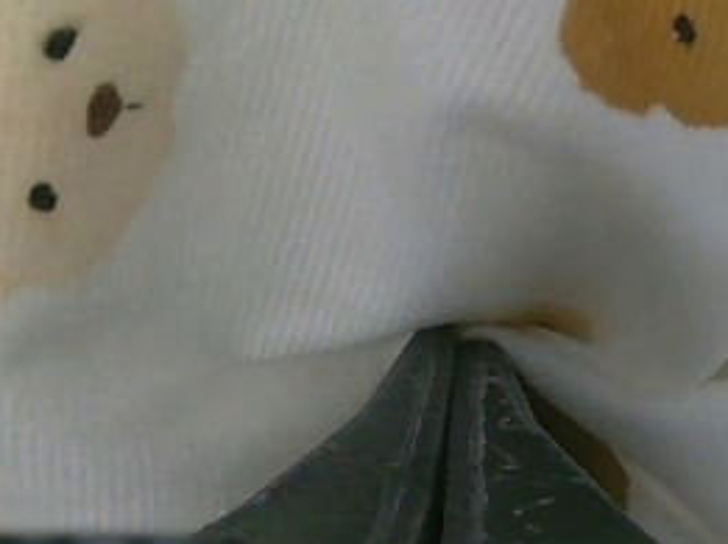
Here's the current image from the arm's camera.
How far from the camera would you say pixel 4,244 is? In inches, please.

4.6 inches

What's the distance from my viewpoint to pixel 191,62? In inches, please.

4.6 inches

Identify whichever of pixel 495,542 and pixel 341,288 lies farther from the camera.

pixel 341,288

